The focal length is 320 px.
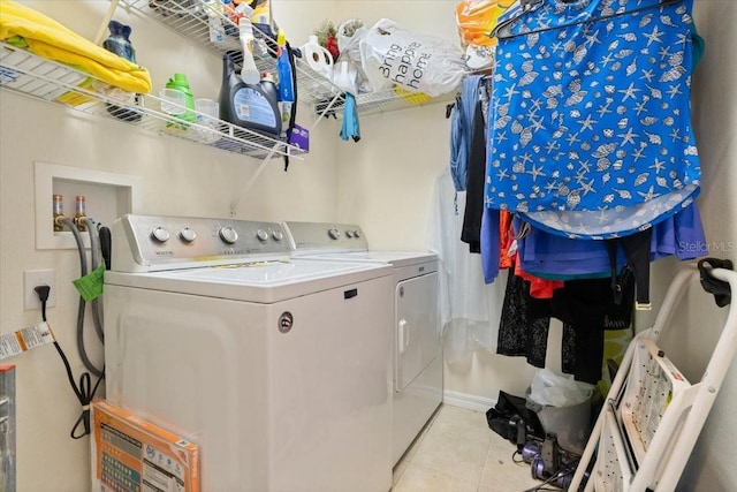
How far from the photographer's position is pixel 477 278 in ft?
6.73

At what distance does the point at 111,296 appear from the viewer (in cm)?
108

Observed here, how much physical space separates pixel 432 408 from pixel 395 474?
550mm

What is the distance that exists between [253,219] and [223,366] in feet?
3.70

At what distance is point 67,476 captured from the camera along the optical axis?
107cm

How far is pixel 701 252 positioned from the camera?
0.92m

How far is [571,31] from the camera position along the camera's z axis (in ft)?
3.26

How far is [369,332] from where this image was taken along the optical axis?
3.89 ft

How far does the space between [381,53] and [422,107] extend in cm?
54

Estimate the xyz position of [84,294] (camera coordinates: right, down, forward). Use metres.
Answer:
(-0.95, 0.16, 1.08)

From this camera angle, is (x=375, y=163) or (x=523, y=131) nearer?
(x=523, y=131)

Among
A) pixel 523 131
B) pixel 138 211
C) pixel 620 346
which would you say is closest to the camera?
pixel 523 131

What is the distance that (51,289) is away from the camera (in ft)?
3.38

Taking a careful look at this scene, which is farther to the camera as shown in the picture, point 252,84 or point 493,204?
point 252,84

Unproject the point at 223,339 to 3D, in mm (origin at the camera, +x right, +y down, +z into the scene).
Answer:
(-369, 238, 822)

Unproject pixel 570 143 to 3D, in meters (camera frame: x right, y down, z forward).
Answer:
(0.63, -0.32, 1.00)

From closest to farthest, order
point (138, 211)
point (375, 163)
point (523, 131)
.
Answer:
point (523, 131), point (138, 211), point (375, 163)

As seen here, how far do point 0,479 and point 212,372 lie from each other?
611 millimetres

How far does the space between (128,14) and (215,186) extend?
2.33 ft

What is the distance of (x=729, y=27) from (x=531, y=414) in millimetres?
1851

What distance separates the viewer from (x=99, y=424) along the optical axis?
1.08 meters

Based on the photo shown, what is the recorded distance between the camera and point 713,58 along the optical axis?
3.37 feet

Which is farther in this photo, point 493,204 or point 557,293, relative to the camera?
point 557,293
